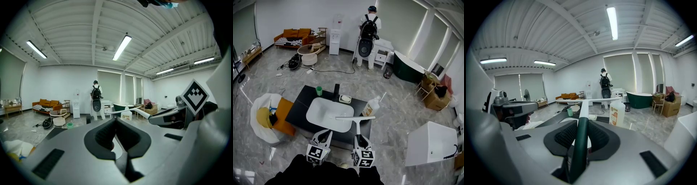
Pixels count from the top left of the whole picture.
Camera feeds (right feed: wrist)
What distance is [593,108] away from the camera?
8.668 ft

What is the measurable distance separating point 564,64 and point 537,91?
294.4 cm

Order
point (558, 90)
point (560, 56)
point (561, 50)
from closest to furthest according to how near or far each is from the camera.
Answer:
point (561, 50), point (560, 56), point (558, 90)

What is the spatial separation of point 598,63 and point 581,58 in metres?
1.092

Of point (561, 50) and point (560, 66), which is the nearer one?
point (561, 50)

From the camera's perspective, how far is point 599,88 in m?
3.079

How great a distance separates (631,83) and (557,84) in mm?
5380

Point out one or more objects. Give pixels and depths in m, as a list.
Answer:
- white bottle (617, 113): 0.328 m

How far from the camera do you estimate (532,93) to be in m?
3.188

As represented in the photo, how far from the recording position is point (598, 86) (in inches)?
120.87

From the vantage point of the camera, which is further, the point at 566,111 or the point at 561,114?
the point at 566,111

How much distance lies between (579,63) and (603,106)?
121.50 inches

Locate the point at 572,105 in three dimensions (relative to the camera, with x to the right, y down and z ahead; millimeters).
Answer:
(-590, 657, 2854)

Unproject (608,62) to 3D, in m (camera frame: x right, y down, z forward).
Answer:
(1.399, -1.718, 2.668)

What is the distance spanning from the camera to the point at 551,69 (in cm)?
435.0

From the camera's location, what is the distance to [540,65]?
10.055 ft

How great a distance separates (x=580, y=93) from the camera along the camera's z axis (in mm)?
3651

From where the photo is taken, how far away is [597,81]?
10.093 ft
